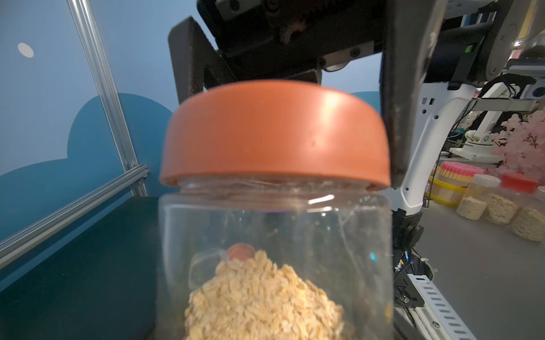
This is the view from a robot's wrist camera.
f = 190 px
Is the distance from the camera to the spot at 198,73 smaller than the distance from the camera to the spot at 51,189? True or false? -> True.
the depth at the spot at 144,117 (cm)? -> Approximately 60.5 centimetres.
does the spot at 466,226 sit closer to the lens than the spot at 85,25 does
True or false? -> False.
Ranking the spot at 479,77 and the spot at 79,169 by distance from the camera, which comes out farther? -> The spot at 79,169.
